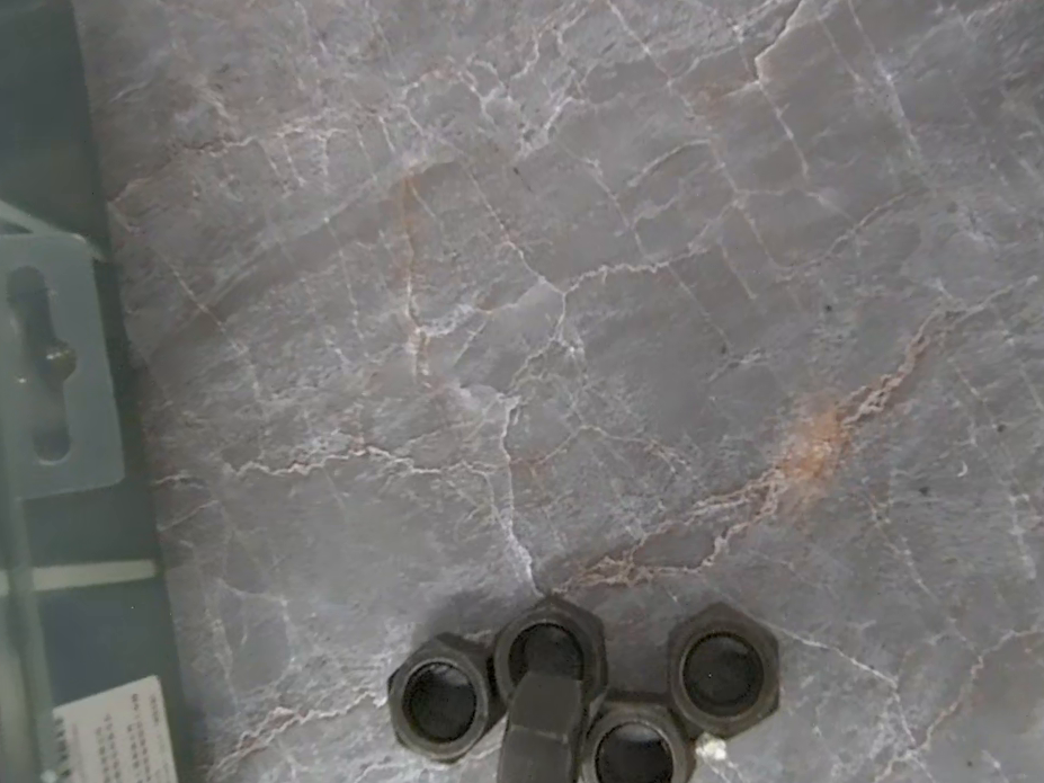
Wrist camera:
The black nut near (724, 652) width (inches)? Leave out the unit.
0.8
